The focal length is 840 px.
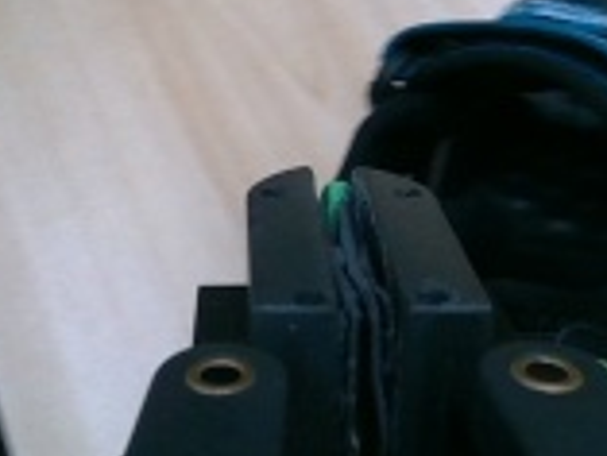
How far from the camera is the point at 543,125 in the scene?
165 mm

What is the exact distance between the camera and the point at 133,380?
0.234 meters

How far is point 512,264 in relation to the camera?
16.6 cm

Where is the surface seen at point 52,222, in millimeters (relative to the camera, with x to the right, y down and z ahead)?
(-79, -2, 259)

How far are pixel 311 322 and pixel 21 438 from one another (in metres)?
0.179

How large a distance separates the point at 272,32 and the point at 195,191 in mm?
61

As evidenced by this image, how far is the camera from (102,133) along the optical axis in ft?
0.884

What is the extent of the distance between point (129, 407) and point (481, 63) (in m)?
0.136

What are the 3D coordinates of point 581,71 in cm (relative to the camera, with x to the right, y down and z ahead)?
(5.0, -2.8, 15.1)

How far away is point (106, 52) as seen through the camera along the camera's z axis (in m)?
0.283

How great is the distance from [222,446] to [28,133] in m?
0.232

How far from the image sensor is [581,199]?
163mm

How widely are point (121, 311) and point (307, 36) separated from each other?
10.6 centimetres

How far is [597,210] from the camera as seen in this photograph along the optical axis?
0.162 meters

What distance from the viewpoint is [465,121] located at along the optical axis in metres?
0.167

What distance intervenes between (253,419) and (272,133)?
0.197 m

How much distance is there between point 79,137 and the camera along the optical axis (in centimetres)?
27.0

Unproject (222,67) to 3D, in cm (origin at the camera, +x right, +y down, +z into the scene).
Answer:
(-2.7, -5.3, 27.3)
